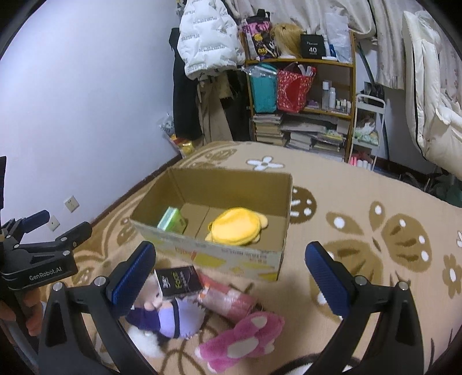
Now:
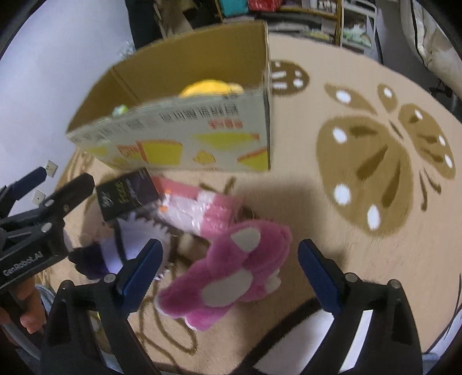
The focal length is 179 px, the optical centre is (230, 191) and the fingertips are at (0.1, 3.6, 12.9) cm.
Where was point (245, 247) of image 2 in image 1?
[258, 325]
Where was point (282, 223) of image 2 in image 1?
[280, 315]
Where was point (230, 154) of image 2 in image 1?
[254, 271]
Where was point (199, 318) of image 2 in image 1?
[219, 363]
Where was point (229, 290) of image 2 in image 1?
[243, 348]
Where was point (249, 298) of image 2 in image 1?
[253, 354]
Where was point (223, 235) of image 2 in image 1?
[247, 318]
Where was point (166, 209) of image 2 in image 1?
[204, 296]
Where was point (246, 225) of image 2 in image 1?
[259, 314]
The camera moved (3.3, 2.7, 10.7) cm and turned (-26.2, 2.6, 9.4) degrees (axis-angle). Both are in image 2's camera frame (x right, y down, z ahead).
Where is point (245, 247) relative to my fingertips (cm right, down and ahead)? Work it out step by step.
In image 1: (258, 325)
Lens distortion: too large to triangulate
Depth by eye ≈ 11.1 cm
Right of the camera = (x - centre x) · depth / focal length = (245 - 230) · 11.1 / 179 = 0.9 cm
Down from the camera = (y - centre y) · depth / focal length = (247 - 191) · 11.1 / 179 = 3.5 cm
From the fingertips = (right, down, depth) - fingertips = (0.9, 3.5, 11.1) - (0.1, 3.6, 12.9) = (0.8, -0.1, -1.8) cm
Between the fingers? yes
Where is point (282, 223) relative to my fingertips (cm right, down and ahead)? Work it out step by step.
In image 1: (280, 315)
Lens distortion: too large to triangulate
Depth by eye ≈ 16.5 cm
Right of the camera ≈ 5.0 cm
Down from the camera ≈ 3.1 cm
From the fingertips = (right, down, depth) - fingertips = (5.0, 3.1, 16.5) - (0.1, 3.6, 12.9) = (4.9, -0.5, 3.6) cm
Between the fingers? no
